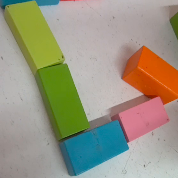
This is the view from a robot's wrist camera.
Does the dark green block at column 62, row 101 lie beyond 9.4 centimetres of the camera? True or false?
True
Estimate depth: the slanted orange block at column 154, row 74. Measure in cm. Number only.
22.7
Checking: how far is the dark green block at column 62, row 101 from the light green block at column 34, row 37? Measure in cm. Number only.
6.0
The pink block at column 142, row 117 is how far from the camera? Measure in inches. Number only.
8.6
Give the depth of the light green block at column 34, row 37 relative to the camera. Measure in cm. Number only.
19.9
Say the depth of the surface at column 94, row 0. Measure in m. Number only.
0.267
